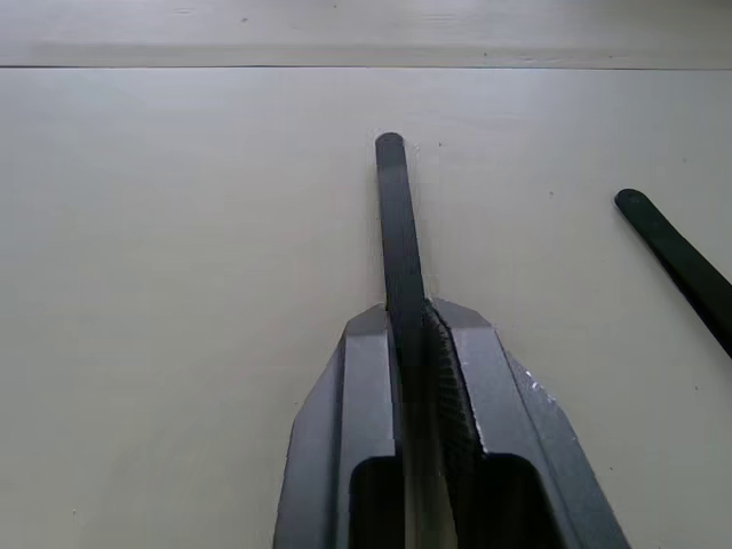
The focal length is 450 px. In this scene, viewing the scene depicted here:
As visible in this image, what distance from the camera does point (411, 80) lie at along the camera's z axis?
0.166 m

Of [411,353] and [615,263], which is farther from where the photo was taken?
[615,263]

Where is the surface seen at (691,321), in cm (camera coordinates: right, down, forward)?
(7.9, 1.2, 10.8)

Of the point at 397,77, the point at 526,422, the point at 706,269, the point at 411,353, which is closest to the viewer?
the point at 526,422

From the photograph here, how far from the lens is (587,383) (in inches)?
3.85

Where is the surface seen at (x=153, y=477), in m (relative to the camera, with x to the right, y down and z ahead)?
(-0.041, 0.039, 0.085)

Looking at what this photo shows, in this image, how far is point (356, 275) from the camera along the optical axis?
113 mm

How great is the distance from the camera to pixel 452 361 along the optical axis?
72 millimetres

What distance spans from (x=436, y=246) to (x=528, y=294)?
1.04 inches

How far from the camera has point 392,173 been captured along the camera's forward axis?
5.12 inches

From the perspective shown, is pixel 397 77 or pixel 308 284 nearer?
pixel 308 284

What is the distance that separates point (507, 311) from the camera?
108 mm

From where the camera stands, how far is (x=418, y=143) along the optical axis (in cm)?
14.4

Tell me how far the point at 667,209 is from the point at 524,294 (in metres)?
0.057

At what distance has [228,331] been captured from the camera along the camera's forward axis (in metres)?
0.104

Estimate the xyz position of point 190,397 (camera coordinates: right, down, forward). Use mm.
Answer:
(-37, 26, 94)

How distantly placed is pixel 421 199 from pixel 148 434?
9.0cm

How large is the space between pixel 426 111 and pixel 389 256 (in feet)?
0.226

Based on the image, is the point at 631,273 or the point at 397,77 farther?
the point at 397,77

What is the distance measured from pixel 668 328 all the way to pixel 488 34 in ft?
0.452

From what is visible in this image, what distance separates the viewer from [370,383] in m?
0.067

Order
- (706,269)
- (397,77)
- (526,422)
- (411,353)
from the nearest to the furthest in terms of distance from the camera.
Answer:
(526,422) < (411,353) < (706,269) < (397,77)

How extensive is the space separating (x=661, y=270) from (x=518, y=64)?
10.0cm
